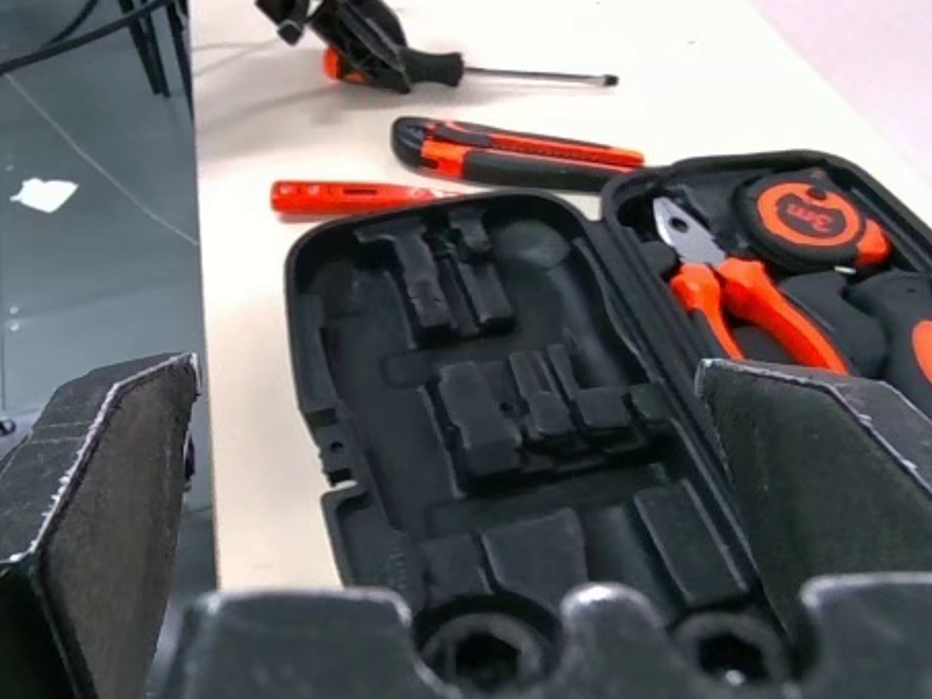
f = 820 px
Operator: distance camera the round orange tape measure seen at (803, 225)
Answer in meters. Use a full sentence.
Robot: The distance between the lens and the round orange tape measure seen at (803, 225) is 0.365 meters.
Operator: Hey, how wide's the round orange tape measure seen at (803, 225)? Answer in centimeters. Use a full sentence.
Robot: The true width of the round orange tape measure seen at (803, 225) is 5.6 centimeters.
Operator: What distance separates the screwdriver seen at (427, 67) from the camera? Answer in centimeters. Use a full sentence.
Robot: The distance between the lens and the screwdriver seen at (427, 67) is 48.4 centimeters.
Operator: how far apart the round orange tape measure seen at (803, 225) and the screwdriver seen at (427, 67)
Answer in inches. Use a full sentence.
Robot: Measured in 3D, the distance from the round orange tape measure seen at (803, 225) to the screwdriver seen at (427, 67) is 9.1 inches.
